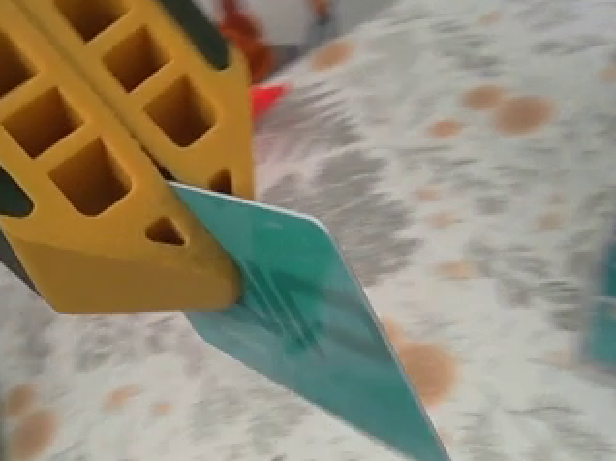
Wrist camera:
Operator: Camera-to-point (10, 8) range? Measure in centimeters. Digits only.
Robot: 12.4
Operator: Which sits in front relative to the camera, point (167, 57) or point (537, 157)?
Robot: point (167, 57)
Operator: Determine the distance from point (599, 111) to point (10, 8). Measure in centimeters. Digits only.
Robot: 46.6
Operator: Between point (281, 401) and point (599, 111), which is nearer the lens?
Robot: point (281, 401)
